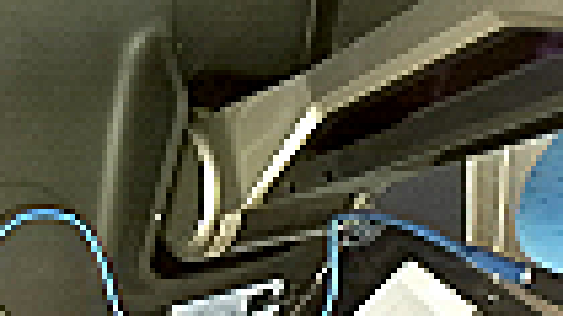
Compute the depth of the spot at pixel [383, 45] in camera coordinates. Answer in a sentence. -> It's 26.6 cm away.
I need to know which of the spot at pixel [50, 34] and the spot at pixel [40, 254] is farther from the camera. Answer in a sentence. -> The spot at pixel [40, 254] is further.
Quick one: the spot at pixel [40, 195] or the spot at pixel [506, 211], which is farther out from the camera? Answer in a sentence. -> That's the spot at pixel [506, 211].
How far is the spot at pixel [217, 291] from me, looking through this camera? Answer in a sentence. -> The depth is 51.6 cm.
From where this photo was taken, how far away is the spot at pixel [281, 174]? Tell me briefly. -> Roughly 33.0 cm from the viewpoint.
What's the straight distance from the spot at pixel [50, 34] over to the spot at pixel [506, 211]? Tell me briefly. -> Best guess: 156.0 cm.
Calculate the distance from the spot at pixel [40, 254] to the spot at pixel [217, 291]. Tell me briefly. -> About 20.8 cm, straight-line.
